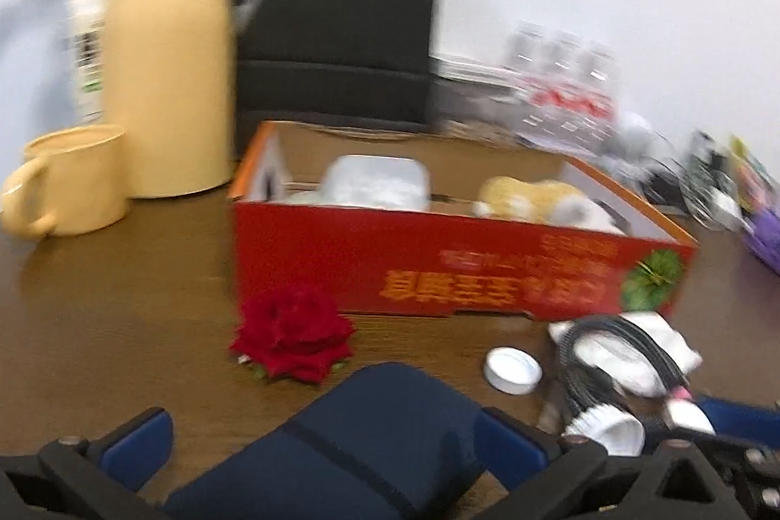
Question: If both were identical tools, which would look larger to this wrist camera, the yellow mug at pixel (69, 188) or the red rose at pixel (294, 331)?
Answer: The red rose

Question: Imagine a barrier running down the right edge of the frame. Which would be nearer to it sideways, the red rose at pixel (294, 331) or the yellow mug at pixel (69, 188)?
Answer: The red rose

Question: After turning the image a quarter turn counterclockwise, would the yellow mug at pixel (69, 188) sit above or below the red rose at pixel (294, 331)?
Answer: Below

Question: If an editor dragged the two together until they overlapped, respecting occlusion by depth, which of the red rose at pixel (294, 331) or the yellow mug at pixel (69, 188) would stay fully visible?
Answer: The red rose

